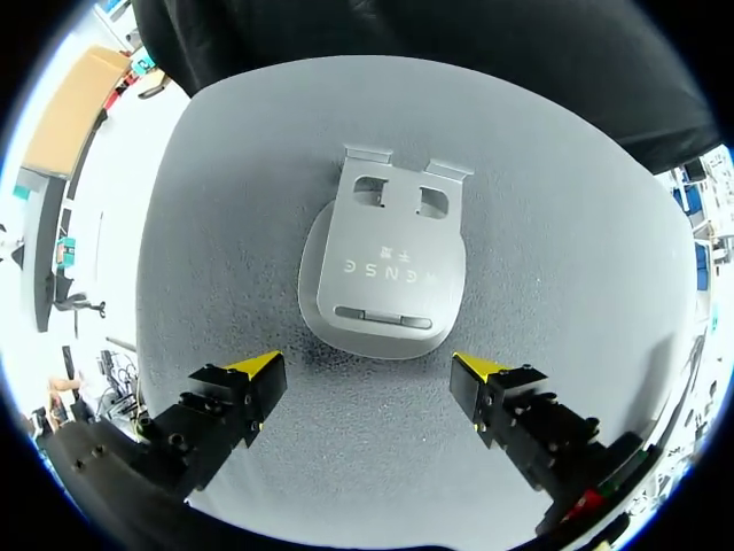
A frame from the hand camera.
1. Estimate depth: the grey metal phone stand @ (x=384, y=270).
102 millimeters.
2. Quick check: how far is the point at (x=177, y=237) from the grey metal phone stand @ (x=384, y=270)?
130 millimeters.
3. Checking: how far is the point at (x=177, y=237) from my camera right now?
117 millimeters.
